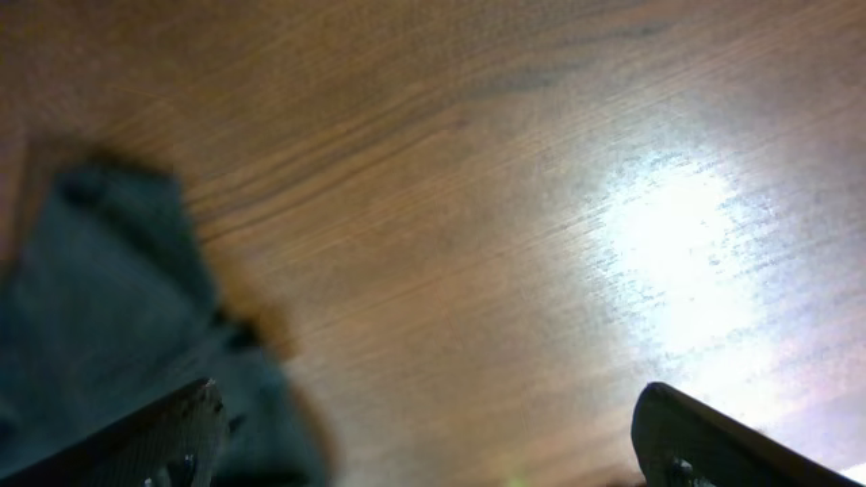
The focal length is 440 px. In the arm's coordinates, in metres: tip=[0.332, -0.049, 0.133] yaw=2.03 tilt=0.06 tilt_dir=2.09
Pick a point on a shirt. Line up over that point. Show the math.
Shirt: pixel (110, 311)
Going straight down, the gripper lands at: (412, 194)
Error right in the image ~ -0.171 m
Error up in the image ~ -0.067 m
Image right, in the arm's axes = (cos(yaw), sin(yaw)) = (cos(2.03), sin(2.03)) = (-0.443, 0.896)
Image up, in the arm's axes = (-sin(yaw), cos(yaw)) = (-0.896, -0.443)
Move = error right * image right + error up * image up = -0.171 * (-0.443, 0.896) + (-0.067) * (-0.896, -0.443) = (0.136, -0.124) m
Goal = tip + move = (0.332, -0.049) + (0.136, -0.124) = (0.468, -0.173) m
Distance to move = sqrt(0.136**2 + (-0.124)**2) = 0.184 m
Lined up already (within 0.02 m)? 0.184 >= 0.02, so no
